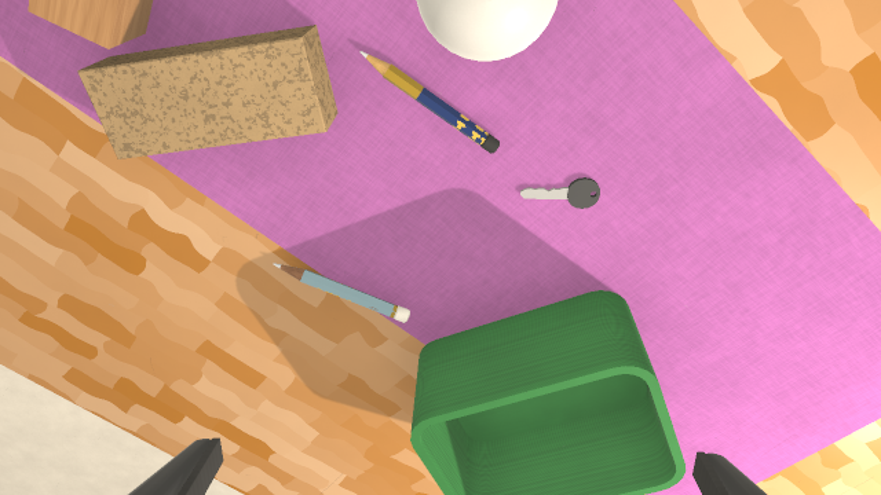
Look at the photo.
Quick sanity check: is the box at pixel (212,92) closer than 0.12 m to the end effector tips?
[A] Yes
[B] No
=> B
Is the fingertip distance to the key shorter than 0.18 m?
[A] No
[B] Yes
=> A
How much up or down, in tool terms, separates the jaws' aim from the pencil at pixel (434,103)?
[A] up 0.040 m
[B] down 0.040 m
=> A
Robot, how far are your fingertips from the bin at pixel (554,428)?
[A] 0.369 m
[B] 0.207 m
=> A
